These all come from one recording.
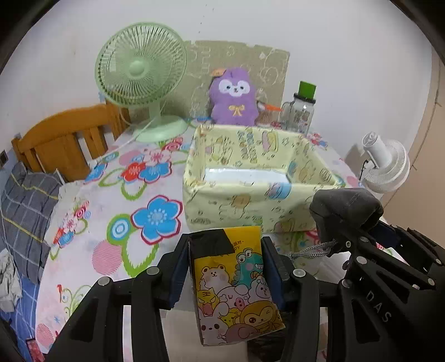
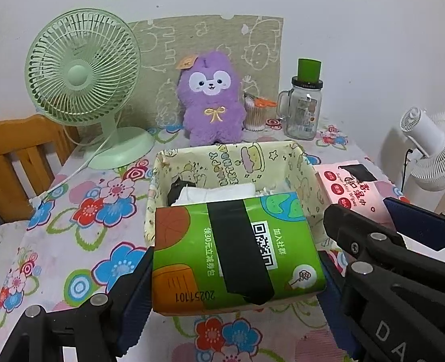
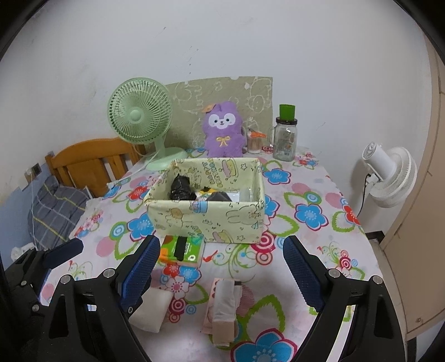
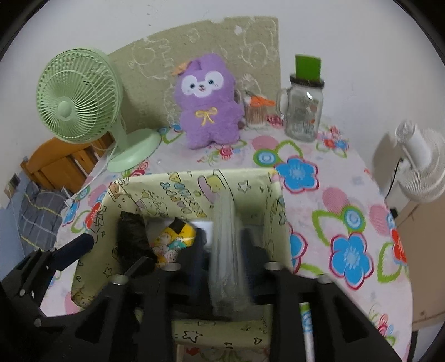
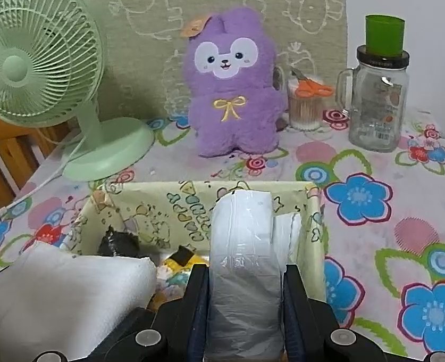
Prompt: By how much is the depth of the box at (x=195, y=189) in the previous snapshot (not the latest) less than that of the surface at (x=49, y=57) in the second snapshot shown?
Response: 110 millimetres.

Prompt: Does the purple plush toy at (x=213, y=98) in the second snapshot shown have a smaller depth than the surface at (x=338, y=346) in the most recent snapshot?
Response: No.

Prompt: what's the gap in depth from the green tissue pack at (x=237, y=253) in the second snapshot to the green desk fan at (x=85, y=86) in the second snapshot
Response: 239 millimetres.

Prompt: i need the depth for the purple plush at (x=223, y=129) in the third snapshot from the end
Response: 535 millimetres.

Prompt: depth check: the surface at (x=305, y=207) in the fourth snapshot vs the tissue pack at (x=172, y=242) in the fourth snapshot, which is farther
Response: The surface at (x=305, y=207) in the fourth snapshot.

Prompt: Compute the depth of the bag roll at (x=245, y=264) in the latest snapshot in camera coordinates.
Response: 107 millimetres.

